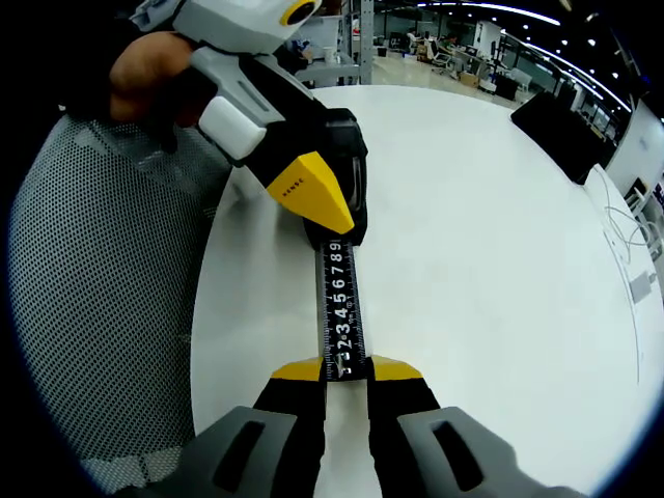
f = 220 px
Determine the distance from the blade at (339, 296) to pixel (168, 321). (in cm) Format: JSON
Answer: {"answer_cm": 14.9}
Tell me whether the blade at (339, 296) is closer to the camera than pixel (288, 370). Format: JSON
Answer: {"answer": false}
Estimate depth: pixel (251, 142). (in cm) Format: JSON
Answer: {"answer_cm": 8.6}
Pixel (176, 386) or pixel (528, 236): which one is nearer the camera? Format: JSON
Answer: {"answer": "pixel (176, 386)"}
Find the depth of pixel (452, 306). (in cm) Format: JSON
Answer: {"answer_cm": 13.8}
Camera distance of pixel (351, 242)? (in cm) Format: JSON
Answer: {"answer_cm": 15.6}
